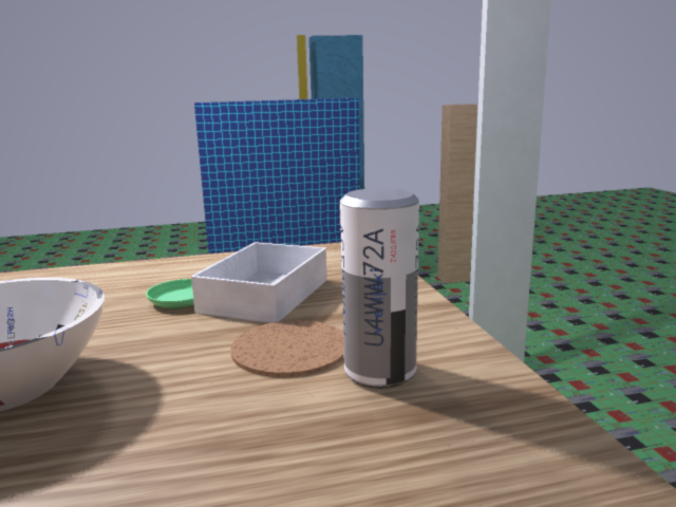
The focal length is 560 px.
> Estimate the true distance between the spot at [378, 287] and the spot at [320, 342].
111 mm
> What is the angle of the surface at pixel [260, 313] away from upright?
0 deg
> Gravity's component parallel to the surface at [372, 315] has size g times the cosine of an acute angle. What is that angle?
0 deg
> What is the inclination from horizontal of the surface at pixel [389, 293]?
90 deg
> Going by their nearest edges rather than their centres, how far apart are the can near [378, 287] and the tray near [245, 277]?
102 mm
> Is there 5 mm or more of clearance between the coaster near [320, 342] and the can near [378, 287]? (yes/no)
yes
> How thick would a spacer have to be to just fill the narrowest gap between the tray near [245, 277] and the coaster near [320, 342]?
5 mm
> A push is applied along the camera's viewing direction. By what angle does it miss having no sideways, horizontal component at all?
73 deg
